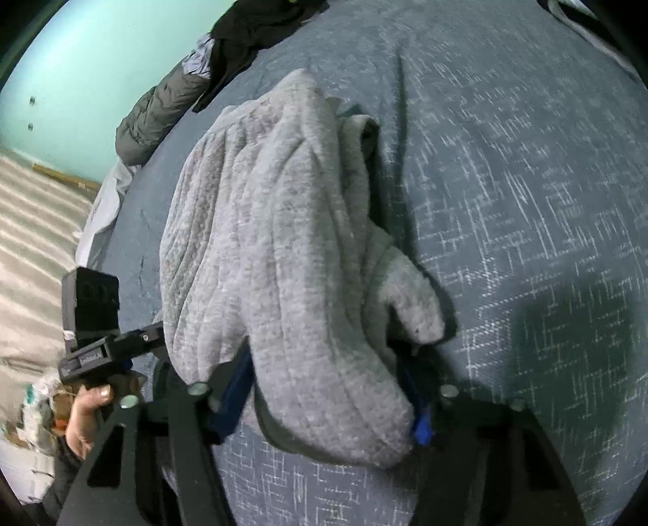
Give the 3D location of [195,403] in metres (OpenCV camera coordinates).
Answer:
(-0.041, 0.040, 0.065)

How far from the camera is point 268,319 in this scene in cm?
8.7

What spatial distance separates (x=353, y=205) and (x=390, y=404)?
9.1 cm

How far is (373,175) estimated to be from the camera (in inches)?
5.95

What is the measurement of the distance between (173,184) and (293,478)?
1.806 ft

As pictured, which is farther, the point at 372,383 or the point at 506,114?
the point at 506,114

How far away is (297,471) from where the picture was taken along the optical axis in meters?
0.116

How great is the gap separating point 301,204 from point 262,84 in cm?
43.0

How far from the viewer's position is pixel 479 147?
109 millimetres

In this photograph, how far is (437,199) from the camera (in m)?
0.118

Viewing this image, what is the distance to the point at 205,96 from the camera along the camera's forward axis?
559 mm

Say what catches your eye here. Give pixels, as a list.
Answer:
- teal wall (89, 68)
- striped floor (32, 226)

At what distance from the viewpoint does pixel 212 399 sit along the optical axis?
0.227 feet

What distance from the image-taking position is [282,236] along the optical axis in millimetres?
93

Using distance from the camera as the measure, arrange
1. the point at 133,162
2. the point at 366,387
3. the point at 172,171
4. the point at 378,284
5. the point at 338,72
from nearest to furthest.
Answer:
1. the point at 366,387
2. the point at 378,284
3. the point at 338,72
4. the point at 172,171
5. the point at 133,162

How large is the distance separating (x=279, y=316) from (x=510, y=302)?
0.093 m

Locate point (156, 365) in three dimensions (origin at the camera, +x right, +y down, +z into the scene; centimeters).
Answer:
(-23.5, 12.3, 27.8)

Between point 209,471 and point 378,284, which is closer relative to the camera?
point 209,471
